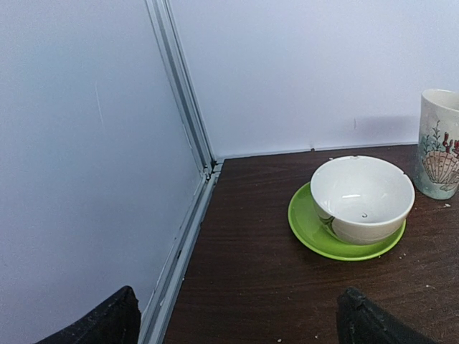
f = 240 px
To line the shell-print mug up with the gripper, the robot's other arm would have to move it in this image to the left.
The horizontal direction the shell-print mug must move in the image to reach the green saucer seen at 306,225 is left.
